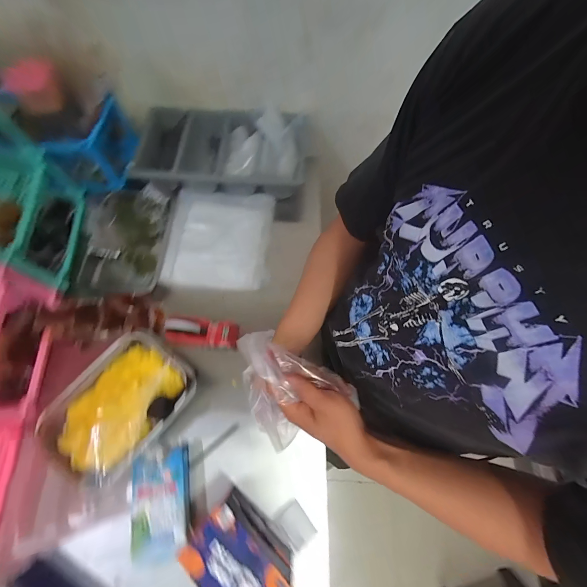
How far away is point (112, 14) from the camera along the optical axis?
2.070 feet

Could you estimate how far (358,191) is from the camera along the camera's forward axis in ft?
1.301

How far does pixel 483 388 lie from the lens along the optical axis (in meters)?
0.214

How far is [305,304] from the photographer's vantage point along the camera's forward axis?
0.490 m

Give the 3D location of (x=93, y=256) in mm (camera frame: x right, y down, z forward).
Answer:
(-544, -102, 748)

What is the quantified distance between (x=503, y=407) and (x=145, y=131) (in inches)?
39.84

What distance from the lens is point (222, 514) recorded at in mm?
490

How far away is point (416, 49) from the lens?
2.554 feet

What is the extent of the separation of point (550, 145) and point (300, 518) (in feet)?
2.417

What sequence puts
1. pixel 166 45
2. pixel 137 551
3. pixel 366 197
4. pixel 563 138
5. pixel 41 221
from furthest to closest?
pixel 41 221, pixel 166 45, pixel 137 551, pixel 366 197, pixel 563 138

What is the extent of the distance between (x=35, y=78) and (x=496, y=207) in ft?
3.716

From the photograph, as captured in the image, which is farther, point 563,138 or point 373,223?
point 373,223

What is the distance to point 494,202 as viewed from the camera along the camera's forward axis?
0.301m

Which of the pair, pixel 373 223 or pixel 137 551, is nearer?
pixel 373 223

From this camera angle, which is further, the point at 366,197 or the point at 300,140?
the point at 300,140

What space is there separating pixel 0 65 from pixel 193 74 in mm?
498

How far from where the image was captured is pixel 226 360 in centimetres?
77.2

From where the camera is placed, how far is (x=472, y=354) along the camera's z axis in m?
0.217

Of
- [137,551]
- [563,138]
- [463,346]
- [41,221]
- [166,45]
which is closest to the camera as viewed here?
[463,346]

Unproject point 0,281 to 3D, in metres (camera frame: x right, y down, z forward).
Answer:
(-0.648, -0.026, 0.607)

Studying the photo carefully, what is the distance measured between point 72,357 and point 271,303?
55.8 cm

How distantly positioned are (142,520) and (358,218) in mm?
725

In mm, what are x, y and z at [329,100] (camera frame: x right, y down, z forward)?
(109, -590, 838)
